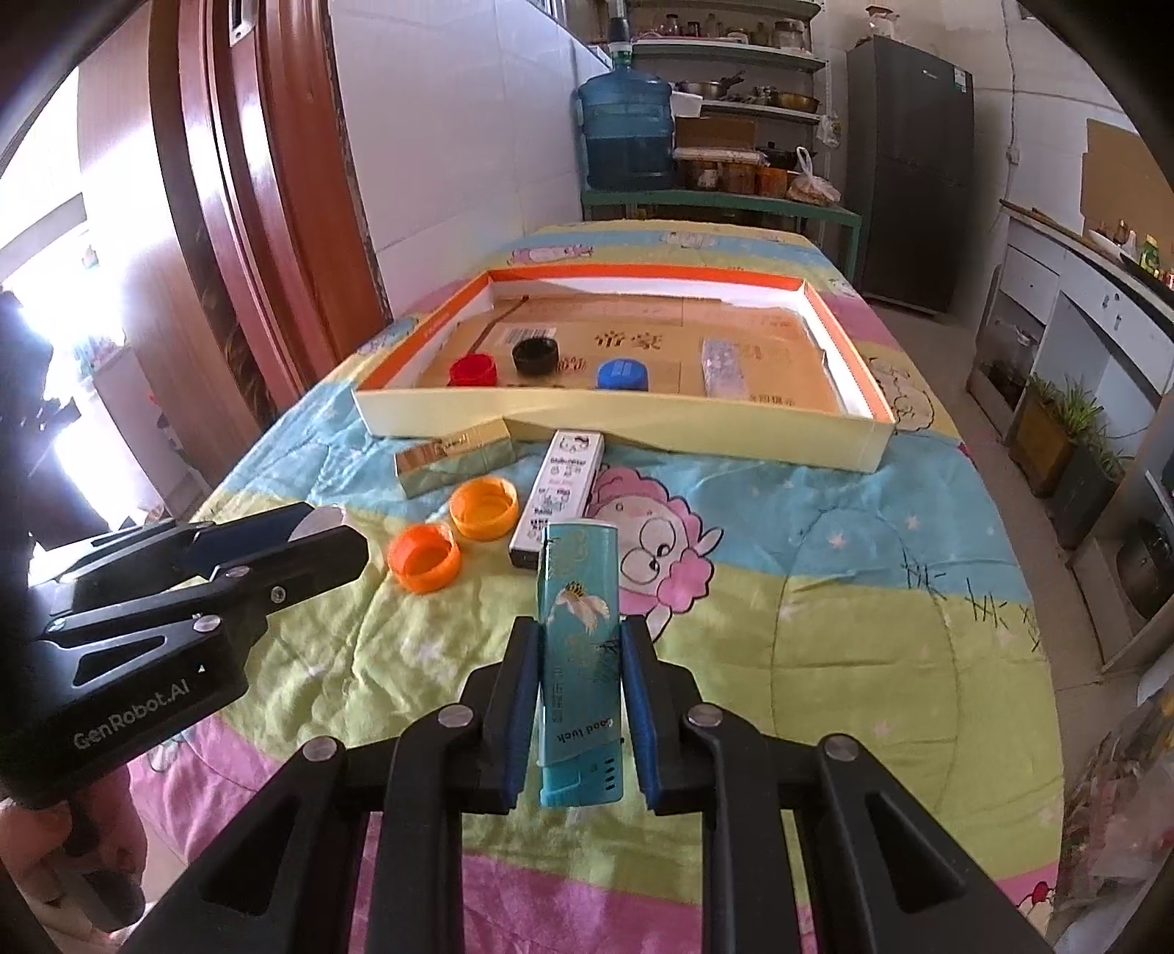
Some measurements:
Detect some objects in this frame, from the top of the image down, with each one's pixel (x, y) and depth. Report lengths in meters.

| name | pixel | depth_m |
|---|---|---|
| black bottle cap | [532, 357] | 0.280 |
| red bottle cap | [478, 369] | 0.280 |
| blue bottle cap | [615, 374] | 0.251 |
| clear plastic object | [723, 378] | 0.231 |
| shallow cardboard box | [390, 402] | 0.235 |
| green small box | [451, 459] | 0.214 |
| white small box | [561, 489] | 0.196 |
| orange plastic ring | [484, 508] | 0.202 |
| orange plastic ring | [425, 558] | 0.187 |

